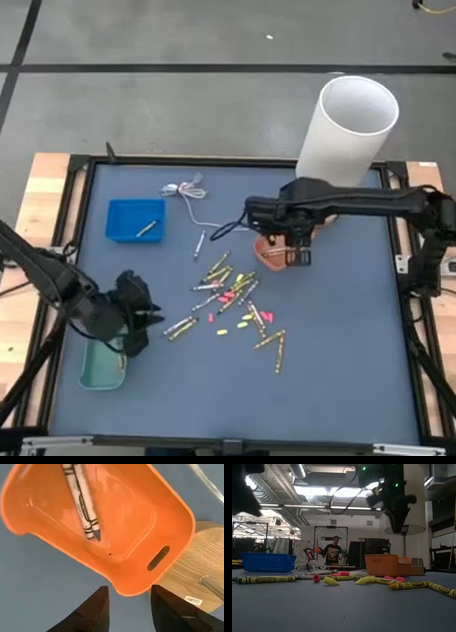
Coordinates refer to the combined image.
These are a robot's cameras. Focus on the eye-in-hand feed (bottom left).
Seen from the wrist camera, the orange tray located at (98, 522) sits off the gripper axis vertically, at 2.3cm up.
The left/right displacement of the orange tray located at (98, 522) relative to the tool tip is 2.5cm left.
